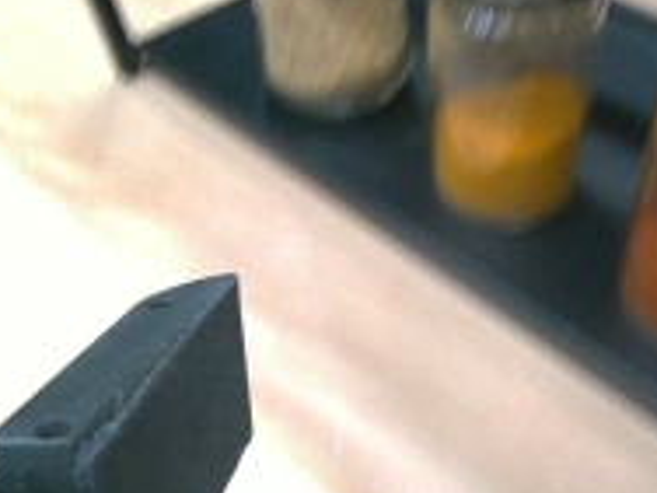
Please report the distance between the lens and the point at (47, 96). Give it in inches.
13.8 in

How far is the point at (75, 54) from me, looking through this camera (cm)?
37.3 cm

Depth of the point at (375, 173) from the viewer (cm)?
29.0 cm

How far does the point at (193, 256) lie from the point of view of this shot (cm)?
27.6 cm

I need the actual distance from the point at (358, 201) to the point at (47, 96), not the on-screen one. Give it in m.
0.153 m

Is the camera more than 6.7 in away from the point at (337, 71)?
yes

